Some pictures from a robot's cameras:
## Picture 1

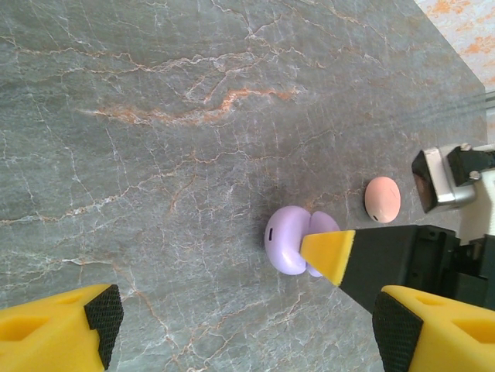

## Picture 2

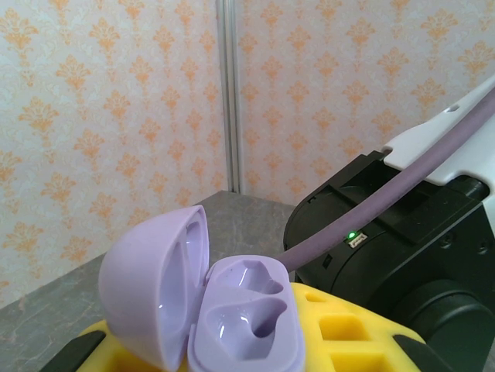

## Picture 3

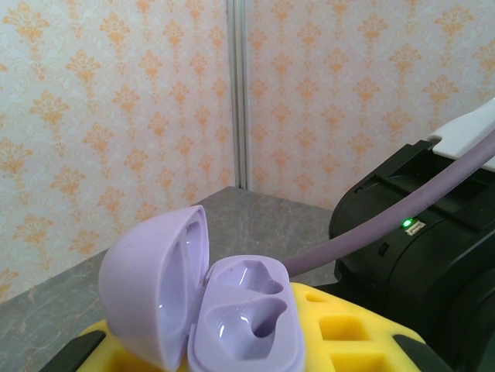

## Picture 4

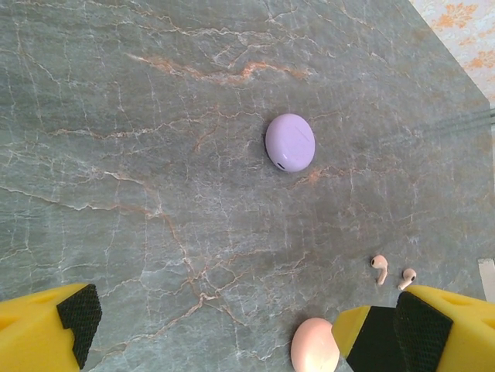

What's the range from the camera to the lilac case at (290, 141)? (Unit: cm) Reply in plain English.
The depth at the lilac case at (290, 141) is 24.7 centimeters.
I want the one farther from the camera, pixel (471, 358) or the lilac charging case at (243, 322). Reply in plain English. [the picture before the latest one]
Between pixel (471, 358) and the lilac charging case at (243, 322), the more distant from the lens is pixel (471, 358).
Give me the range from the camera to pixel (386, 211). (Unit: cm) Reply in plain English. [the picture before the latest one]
The distance from the camera to pixel (386, 211) is 10.9 centimeters.
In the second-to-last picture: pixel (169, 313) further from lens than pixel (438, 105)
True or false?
False.
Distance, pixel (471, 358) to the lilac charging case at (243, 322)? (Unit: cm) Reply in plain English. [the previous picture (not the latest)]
Straight-line distance, pixel (471, 358) to the lilac charging case at (243, 322): 8.7 centimeters.
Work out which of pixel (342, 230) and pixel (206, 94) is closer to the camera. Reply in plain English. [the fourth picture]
Of the two, pixel (342, 230) and pixel (206, 94), the one nearest the camera is pixel (206, 94).
